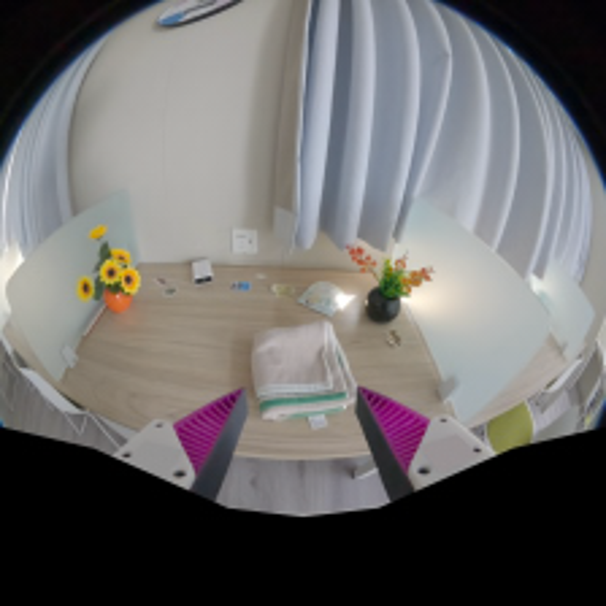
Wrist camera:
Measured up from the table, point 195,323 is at 0.0 centimeters.
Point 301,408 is 3.9 centimeters above the table.
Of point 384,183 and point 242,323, point 384,183 is higher.
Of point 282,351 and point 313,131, point 313,131 is higher.
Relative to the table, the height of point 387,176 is 37.2 centimeters.
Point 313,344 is 5.8 centimeters above the table.
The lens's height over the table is 43.5 centimeters.
